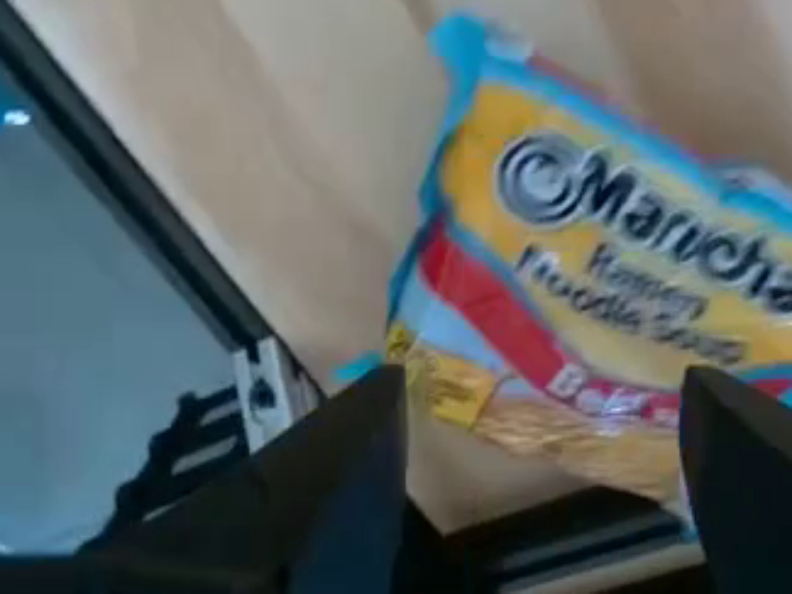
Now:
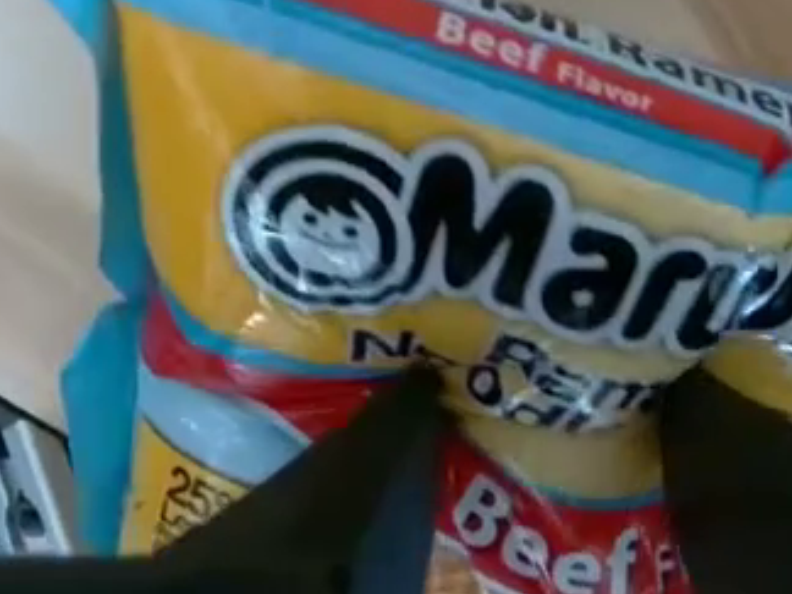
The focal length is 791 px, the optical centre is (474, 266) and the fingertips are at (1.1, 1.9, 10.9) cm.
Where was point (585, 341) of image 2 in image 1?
[635, 247]
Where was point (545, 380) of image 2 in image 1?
[611, 275]
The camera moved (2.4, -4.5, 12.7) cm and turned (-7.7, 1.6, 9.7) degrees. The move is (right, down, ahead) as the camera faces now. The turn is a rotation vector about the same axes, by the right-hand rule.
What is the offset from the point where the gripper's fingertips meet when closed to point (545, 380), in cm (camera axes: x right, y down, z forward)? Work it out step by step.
Match in image 1: (611, 275)
Lens distortion: small
With the camera's turn undone = (611, 275) rotated by (7.7, -1.6, -9.7) degrees = (580, 147)
Shift in y = 147 - 380 = -233 px
Pixels from centre = 147 - 266 = -119 px
Depth = (focal length * move down - pixels from centre * move ahead) / shift = (791 * (-4.5) - (-119) * 12.7) / (-233) = (-3559.5 - (-1511.3)) / (-233) = -2048.2 / (-233) = 8.8 cm
Right of the camera = (x - centre x) * depth / focal length = (545 - 474) * 8.8 / 791 = 0.8 cm
Down from the camera = (y - centre y) * depth / focal length = (380 - 266) * 8.8 / 791 = 1.3 cm
From the fingertips = (right, down, depth) - fingertips = (0.8, 1.3, 8.8) - (1.1, 1.9, 10.9) = (-0.3, -0.6, -2.1) cm
If I closed now, would that point be between the fingertips? maybe
